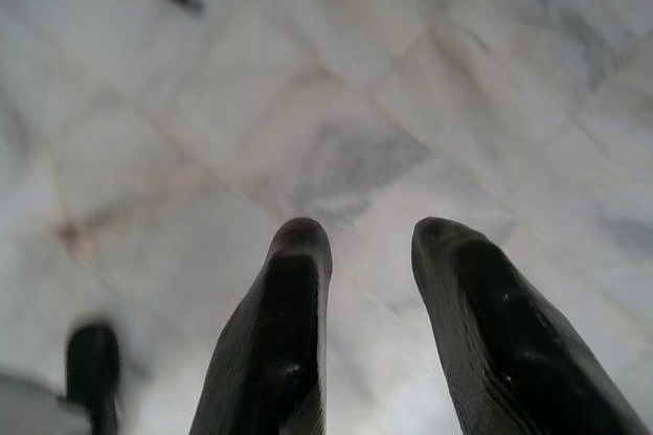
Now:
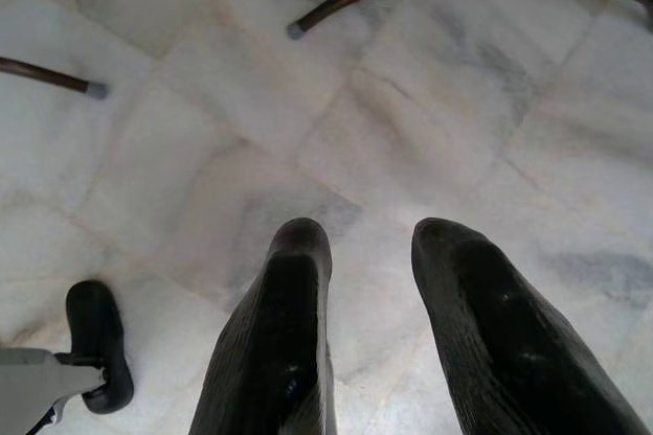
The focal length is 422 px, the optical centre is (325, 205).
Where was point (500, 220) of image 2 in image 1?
[565, 179]
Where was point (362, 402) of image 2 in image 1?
[409, 335]
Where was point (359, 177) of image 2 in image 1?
[431, 119]
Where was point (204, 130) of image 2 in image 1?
[289, 56]
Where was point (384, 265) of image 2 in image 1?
[446, 206]
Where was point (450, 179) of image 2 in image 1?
[520, 133]
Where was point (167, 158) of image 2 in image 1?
[251, 77]
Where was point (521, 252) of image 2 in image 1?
[583, 213]
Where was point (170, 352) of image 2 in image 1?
[228, 259]
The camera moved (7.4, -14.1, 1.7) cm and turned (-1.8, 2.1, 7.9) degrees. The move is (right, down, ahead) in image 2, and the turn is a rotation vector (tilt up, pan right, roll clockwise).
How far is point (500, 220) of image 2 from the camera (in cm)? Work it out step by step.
Same point in image 1: (565, 179)
Lens distortion: small
With the camera's turn undone = (565, 179) rotated by (1.8, -2.1, -7.9) degrees = (539, 135)
Disparity in y = 135 - 220 = -85 px
Pixels from centre = 135 - 205 = -70 px
Depth = (focal length * move down - pixels from centre * move ahead) / disparity = (422 * (-14.1) - (-70) * 1.7) / (-85) = (-5950.2 - (-119)) / (-85) = -5831.2 / (-85) = 68.6 cm
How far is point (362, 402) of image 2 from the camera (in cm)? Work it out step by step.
Same point in image 1: (409, 335)
Lens distortion: small
With the camera's turn undone = (409, 335) rotated by (1.8, -2.1, -7.9) degrees = (408, 308)
Disparity in y = 308 - 402 = -94 px
Pixels from centre = 308 - 205 = 103 px
Depth = (focal length * move down - pixels from centre * move ahead) / disparity = (422 * (-14.1) - 103 * 1.7) / (-94) = (-5950.2 - 175.1) / (-94) = -6125.3 / (-94) = 65.2 cm
